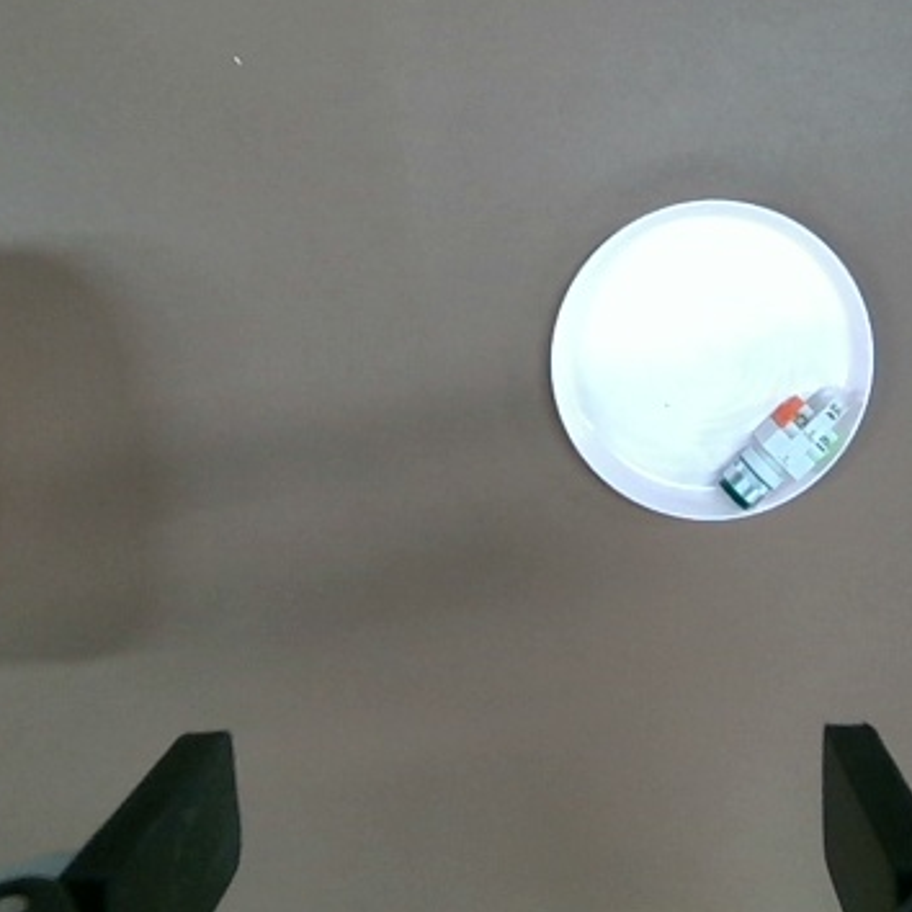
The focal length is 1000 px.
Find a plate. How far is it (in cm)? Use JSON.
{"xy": [712, 313], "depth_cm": 58.2}
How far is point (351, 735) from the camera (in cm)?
62.4
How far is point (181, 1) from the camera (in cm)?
56.4
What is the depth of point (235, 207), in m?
0.58
